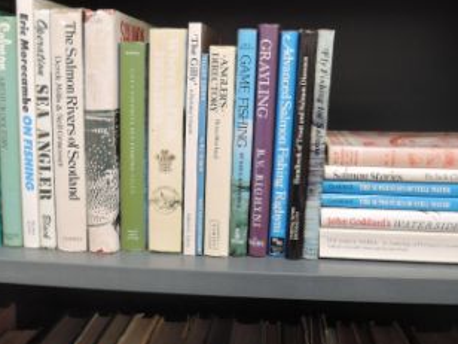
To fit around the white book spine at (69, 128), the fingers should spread 29mm.
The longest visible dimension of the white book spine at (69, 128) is 233mm.
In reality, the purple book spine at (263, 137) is 17mm wide.
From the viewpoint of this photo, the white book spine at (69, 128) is 514mm away.
